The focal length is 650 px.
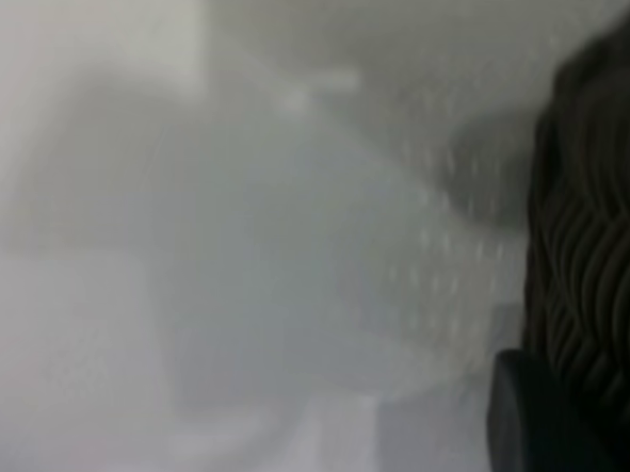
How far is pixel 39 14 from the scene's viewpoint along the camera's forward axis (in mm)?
140

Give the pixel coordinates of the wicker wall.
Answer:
[599,255]

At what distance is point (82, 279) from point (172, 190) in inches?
1.26

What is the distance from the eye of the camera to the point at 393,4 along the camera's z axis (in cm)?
14.9

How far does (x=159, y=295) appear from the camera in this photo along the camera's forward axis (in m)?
0.166

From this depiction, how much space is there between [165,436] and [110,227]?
6.2 centimetres

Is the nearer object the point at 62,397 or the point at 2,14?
the point at 2,14

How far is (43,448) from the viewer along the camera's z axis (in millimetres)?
175

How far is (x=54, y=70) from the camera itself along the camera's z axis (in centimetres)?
14.4

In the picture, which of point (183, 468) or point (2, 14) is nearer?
point (2, 14)

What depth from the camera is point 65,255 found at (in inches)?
6.24

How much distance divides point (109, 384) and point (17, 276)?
0.037m

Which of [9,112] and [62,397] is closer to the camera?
[9,112]

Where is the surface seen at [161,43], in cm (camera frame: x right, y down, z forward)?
(-3.4, -4.2, 14.5)

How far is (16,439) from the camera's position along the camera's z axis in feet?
0.566

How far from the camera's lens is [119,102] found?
0.486ft

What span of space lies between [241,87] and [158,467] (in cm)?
10.7

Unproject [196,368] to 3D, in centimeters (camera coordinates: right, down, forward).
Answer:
(-3.2, 3.5, 17.4)
